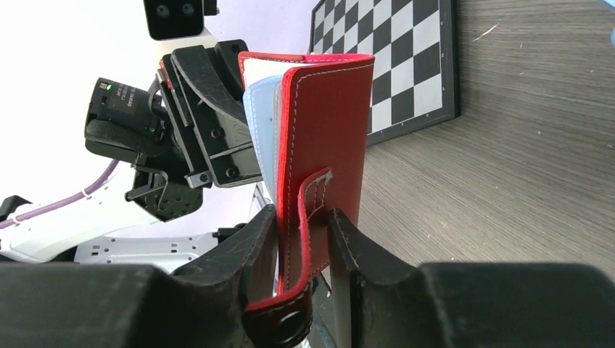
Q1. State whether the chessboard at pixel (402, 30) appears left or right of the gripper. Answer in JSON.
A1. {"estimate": "right"}

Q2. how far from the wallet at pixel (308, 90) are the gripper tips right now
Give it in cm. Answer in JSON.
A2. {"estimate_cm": 6.1}

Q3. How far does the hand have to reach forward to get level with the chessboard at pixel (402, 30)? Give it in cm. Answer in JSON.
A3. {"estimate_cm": 28.2}

